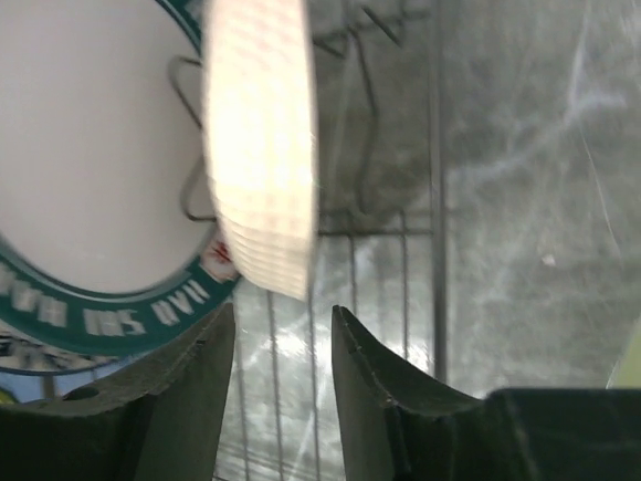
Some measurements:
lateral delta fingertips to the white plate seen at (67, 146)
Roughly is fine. 9 centimeters left.
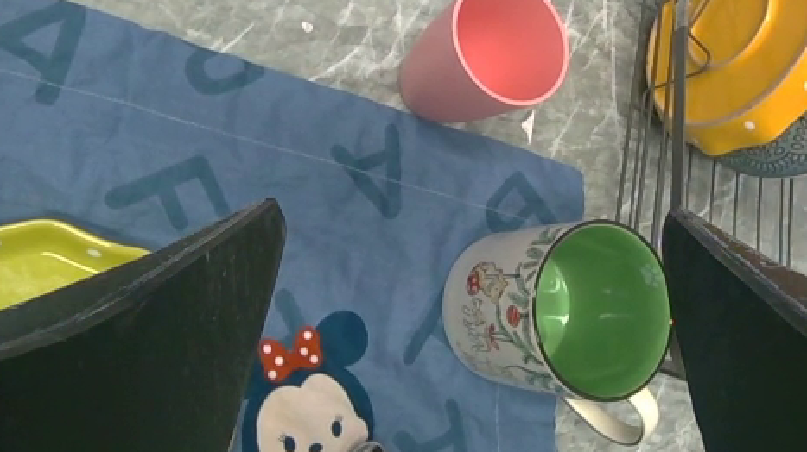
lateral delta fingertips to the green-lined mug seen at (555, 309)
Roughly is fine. 5 centimeters right.
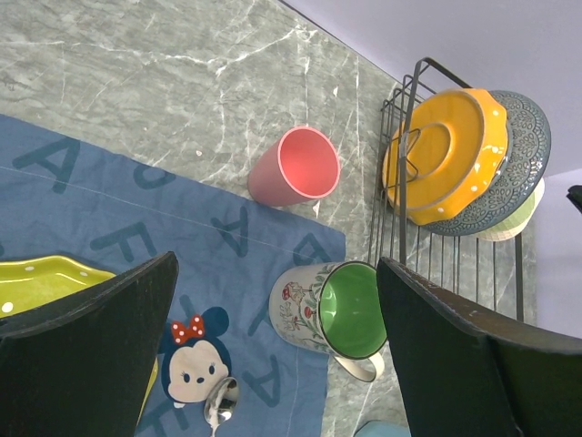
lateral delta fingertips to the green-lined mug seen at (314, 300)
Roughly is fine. 3 centimeters right.
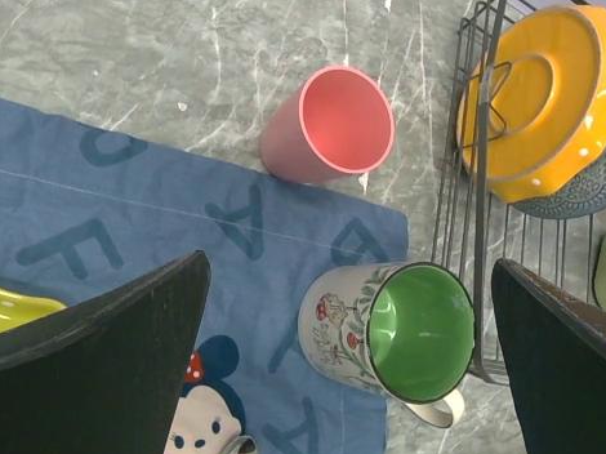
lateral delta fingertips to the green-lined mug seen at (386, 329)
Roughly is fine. 2 centimeters right.
